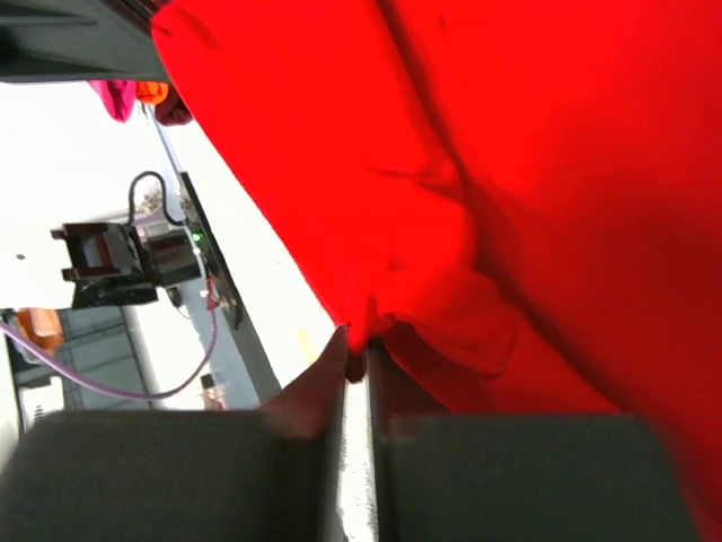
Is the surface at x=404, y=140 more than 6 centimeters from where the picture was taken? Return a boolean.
true

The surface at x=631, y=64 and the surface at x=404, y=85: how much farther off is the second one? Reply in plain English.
Something like 4.3 centimeters.

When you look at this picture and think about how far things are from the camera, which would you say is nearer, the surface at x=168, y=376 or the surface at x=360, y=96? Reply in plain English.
Pretty sure it's the surface at x=360, y=96.

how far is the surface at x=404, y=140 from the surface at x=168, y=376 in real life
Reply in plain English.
About 253.7 centimeters, straight-line.

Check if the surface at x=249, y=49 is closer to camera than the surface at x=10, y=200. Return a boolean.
true

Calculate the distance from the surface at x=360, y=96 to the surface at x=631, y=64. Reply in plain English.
Somewhere around 7.1 centimeters.

